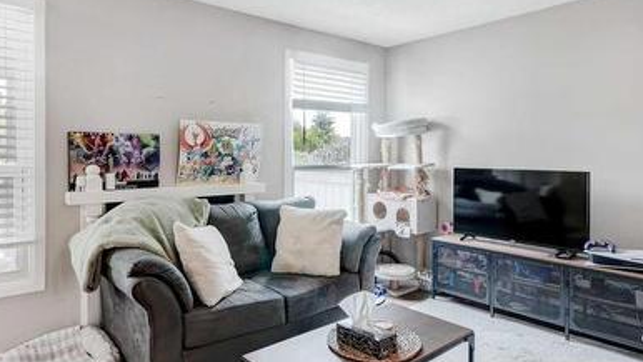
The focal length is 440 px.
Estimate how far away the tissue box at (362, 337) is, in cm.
179.3
